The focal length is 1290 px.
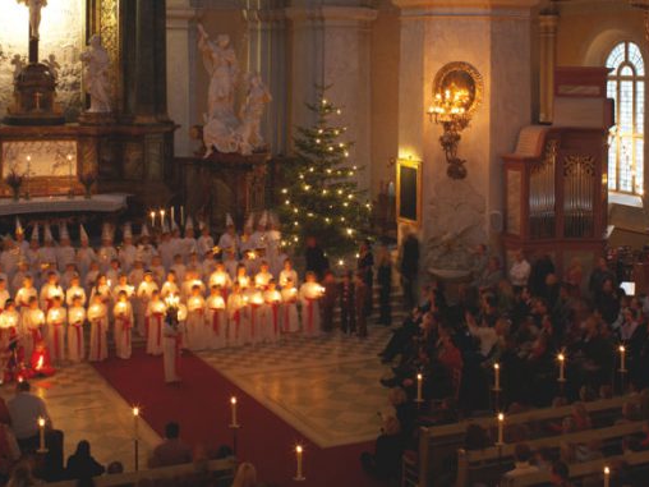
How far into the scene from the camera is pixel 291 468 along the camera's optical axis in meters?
14.5

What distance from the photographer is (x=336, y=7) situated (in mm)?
29079

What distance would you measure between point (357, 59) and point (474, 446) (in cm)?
1814

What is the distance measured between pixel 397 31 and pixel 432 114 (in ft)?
26.0

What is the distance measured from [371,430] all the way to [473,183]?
8.84 meters

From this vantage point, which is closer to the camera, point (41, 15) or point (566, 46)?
point (41, 15)

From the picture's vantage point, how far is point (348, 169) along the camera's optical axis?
26.3 m

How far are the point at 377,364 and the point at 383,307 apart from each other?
3.10 meters

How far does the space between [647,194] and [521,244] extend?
6959 mm

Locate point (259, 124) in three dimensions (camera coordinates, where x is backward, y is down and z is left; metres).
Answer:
(-29.31, -2.70, 1.47)

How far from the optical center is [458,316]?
19.6 metres

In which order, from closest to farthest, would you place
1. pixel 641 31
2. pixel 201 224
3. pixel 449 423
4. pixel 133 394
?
1. pixel 449 423
2. pixel 133 394
3. pixel 201 224
4. pixel 641 31

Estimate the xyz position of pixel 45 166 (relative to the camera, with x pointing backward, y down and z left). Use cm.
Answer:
(-2662, -158, 577)

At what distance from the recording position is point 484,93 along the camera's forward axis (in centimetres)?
2370

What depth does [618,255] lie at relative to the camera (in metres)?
26.5

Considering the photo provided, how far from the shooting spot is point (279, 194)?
29.4 m

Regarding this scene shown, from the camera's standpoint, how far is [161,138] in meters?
27.4

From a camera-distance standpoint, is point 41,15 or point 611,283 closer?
point 611,283

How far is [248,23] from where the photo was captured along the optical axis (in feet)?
101

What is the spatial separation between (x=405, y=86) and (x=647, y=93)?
7575mm

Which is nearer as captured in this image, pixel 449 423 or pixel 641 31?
pixel 449 423

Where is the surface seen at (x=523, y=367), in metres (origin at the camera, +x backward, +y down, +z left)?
(-16.32, 1.57, -2.51)

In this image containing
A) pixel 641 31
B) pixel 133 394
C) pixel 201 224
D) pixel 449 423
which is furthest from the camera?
pixel 641 31
